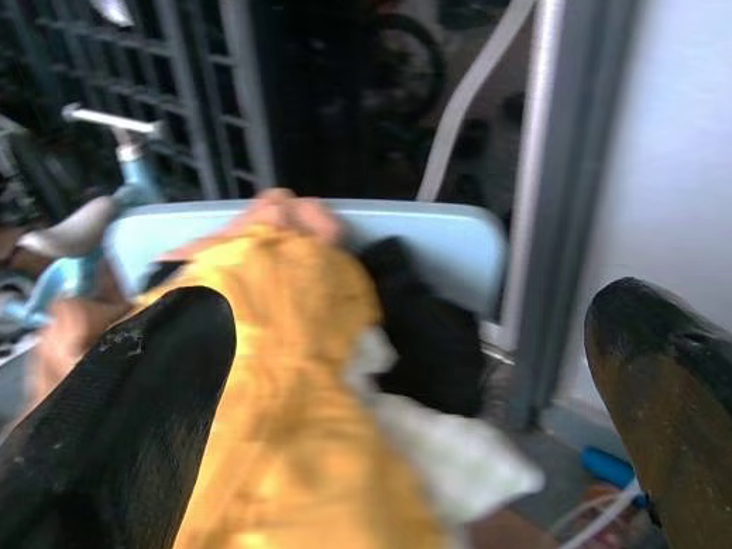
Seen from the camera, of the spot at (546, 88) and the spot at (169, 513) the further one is the spot at (546, 88).
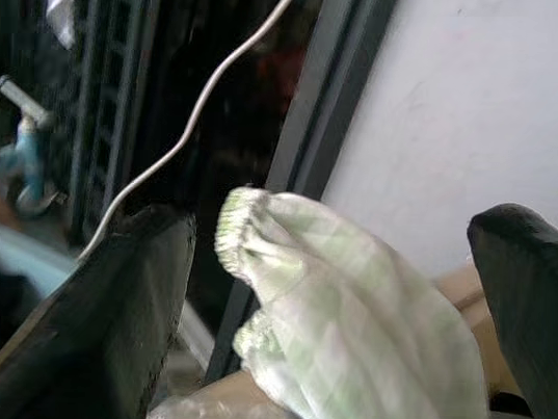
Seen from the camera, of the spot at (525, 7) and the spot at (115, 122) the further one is the spot at (115, 122).
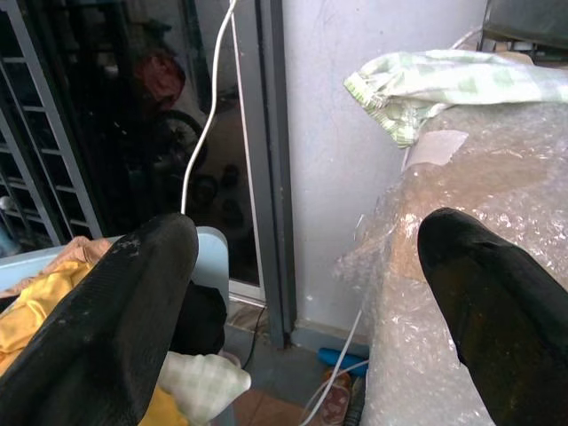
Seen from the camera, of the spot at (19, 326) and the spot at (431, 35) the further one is the spot at (431, 35).
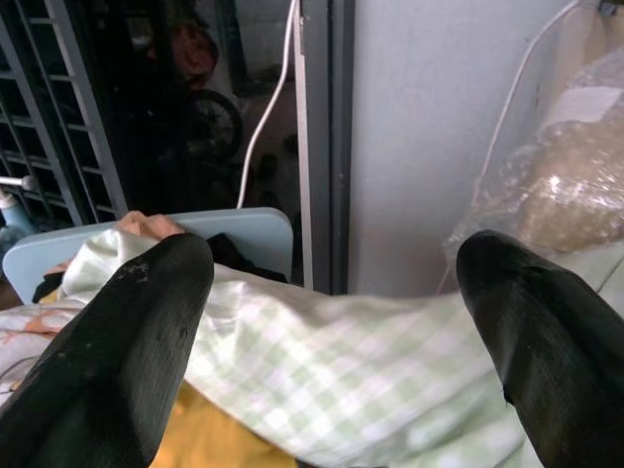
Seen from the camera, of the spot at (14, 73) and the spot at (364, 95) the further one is the spot at (14, 73).
